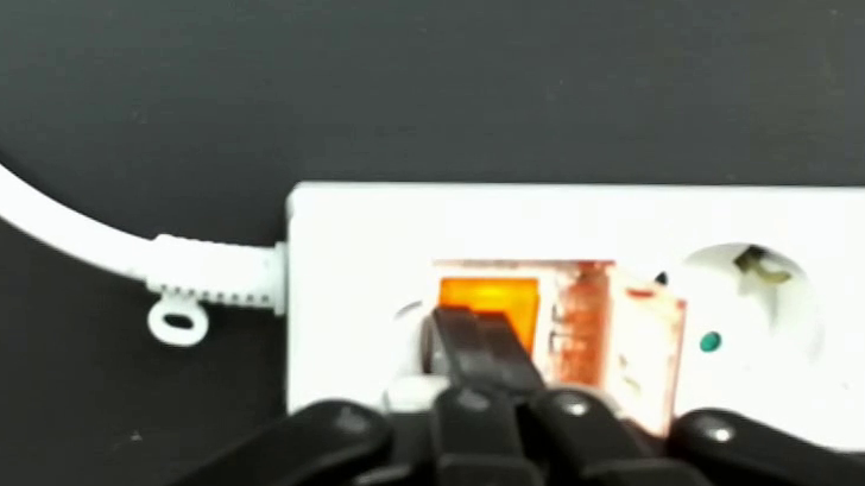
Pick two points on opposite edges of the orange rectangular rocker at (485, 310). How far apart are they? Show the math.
Real span ≈ 2.1 cm
Endpoints: (439, 305), (537, 316)
Span in the image = sqrt((537 - 439)^2 + (316 - 305)^2) = 99 px
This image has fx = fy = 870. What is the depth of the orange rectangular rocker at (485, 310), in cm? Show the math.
Depth = focal length * real span / span in the image = 870 * 2.1 / 99 = 18.5 cm
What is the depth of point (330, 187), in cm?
18.0
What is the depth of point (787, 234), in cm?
18.1
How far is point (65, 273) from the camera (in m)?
0.203
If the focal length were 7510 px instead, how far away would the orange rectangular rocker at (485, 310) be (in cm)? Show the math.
Depth = focal length * real span / span in the image = 7510 * 2.1 / 99 = 159.3 cm
